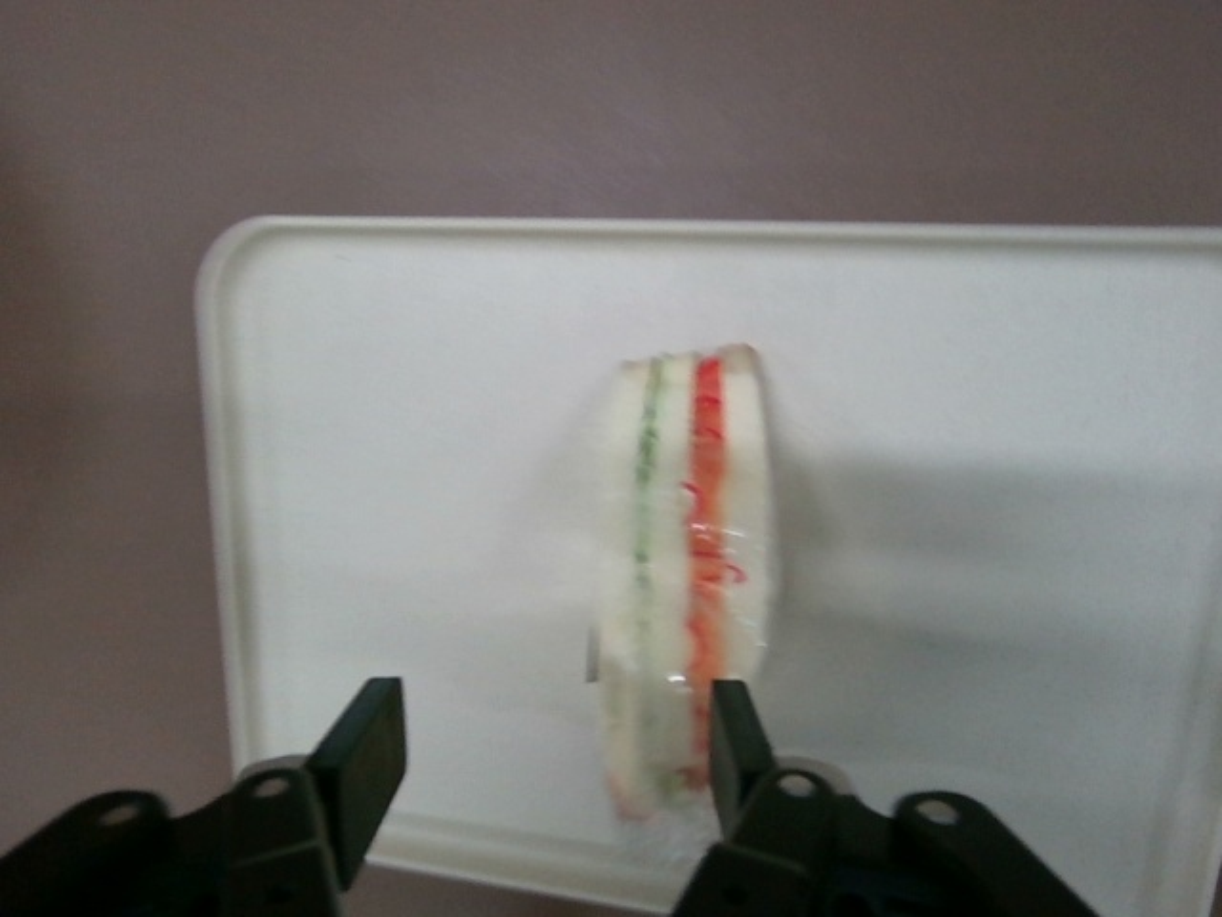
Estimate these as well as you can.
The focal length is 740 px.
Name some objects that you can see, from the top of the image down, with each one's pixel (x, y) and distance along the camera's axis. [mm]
- white plastic tray: [999, 451]; 252 mm
- wrapped sandwich: [688, 587]; 216 mm

